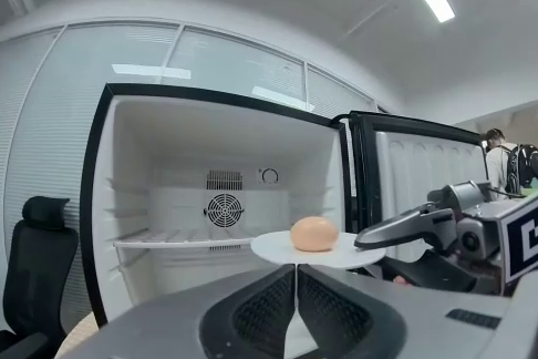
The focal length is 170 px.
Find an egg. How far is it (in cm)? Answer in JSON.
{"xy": [313, 233], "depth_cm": 18.4}
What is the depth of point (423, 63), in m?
1.96
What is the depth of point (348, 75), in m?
1.72
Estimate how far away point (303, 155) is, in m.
0.40
